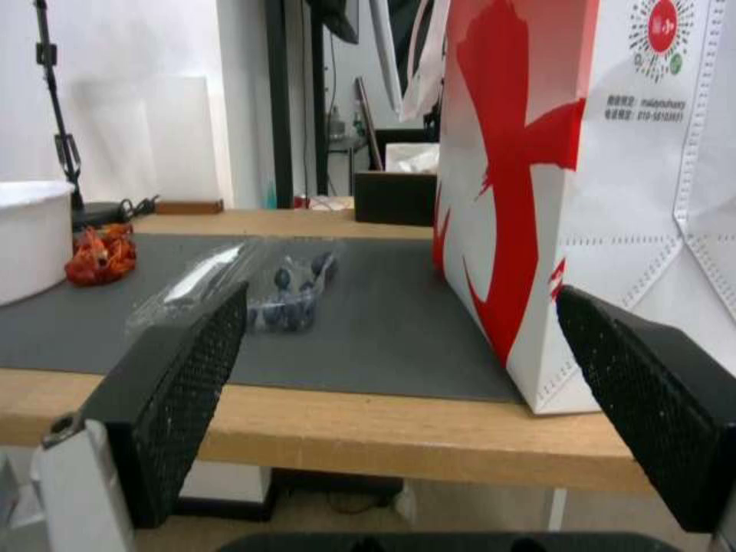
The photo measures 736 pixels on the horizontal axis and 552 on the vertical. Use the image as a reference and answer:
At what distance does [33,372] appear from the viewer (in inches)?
12.73

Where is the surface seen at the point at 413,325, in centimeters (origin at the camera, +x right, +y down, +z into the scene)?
(4.7, 3.9, 39.1)

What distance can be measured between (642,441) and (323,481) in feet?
4.308

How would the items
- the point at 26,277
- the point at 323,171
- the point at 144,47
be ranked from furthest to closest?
1. the point at 323,171
2. the point at 144,47
3. the point at 26,277

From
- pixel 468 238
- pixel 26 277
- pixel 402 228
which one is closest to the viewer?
pixel 468 238

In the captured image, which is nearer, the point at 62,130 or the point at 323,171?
the point at 62,130

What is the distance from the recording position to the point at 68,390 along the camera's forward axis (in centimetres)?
30.1

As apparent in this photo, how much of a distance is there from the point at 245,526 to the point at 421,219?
938 mm

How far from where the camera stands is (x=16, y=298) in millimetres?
443

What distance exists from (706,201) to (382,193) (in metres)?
0.565

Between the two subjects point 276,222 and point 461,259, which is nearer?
point 461,259

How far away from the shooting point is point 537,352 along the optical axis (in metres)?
0.255

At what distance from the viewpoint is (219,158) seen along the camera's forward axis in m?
0.898

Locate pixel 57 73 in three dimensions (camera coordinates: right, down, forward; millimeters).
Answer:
(-743, -364, 884)

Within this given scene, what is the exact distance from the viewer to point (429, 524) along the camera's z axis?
46.33 inches

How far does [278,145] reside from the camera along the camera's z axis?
1028mm

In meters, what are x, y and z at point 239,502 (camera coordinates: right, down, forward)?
(-0.412, 0.542, 1.184)

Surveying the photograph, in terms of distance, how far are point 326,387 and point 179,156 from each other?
0.752 metres

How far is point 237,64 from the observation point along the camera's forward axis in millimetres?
923

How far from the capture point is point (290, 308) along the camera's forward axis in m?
0.377

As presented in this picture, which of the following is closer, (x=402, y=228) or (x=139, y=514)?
(x=139, y=514)

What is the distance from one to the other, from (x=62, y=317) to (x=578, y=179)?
51.2cm

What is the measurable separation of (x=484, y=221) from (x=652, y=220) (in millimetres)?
116
